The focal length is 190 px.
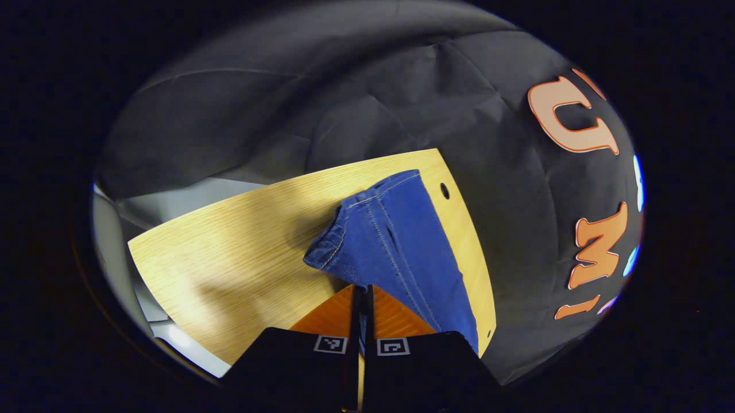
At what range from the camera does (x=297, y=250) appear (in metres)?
0.186

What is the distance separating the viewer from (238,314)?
0.376 feet

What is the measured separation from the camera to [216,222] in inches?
5.22

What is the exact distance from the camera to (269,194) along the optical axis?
183 mm

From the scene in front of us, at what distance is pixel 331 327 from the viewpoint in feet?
0.249

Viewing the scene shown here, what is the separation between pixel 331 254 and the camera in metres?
0.196

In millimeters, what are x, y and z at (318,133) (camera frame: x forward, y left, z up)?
(697, 206, 369)

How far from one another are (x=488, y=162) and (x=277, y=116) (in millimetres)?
784

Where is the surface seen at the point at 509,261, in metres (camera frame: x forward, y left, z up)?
(0.585, -0.606, -0.251)

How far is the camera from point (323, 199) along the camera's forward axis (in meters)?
0.233

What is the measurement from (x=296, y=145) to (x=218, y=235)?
0.736 meters

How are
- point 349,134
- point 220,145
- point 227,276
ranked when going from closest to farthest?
point 227,276 < point 220,145 < point 349,134

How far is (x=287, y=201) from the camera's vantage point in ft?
0.645

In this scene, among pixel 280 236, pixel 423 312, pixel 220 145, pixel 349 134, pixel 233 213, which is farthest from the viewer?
pixel 349 134

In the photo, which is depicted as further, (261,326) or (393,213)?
(393,213)

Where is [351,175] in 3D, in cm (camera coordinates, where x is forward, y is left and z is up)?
(28.2, 2.5, 6.1)

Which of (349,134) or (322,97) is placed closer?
(322,97)

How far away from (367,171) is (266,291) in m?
0.258

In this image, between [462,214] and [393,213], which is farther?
[462,214]

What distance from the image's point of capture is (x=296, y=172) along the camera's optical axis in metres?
0.886

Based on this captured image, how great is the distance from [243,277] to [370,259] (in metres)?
0.159

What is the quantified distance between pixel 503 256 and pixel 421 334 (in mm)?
786

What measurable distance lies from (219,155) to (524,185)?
1139mm
